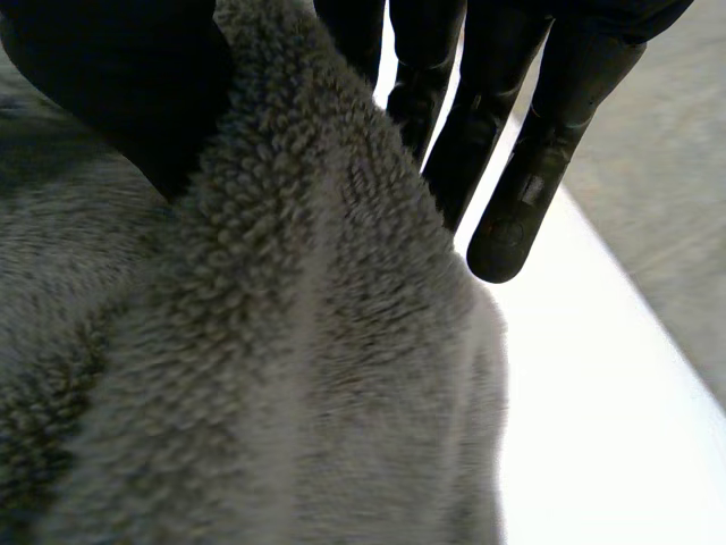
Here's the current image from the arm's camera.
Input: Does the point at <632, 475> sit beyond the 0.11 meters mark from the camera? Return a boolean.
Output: true
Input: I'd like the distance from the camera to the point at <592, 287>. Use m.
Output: 0.412
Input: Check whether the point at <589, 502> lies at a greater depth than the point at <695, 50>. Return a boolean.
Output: false
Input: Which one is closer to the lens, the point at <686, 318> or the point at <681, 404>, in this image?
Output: point at <681, 404>
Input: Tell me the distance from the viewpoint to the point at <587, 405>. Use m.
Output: 0.272
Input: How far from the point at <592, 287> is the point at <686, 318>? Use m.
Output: 0.152
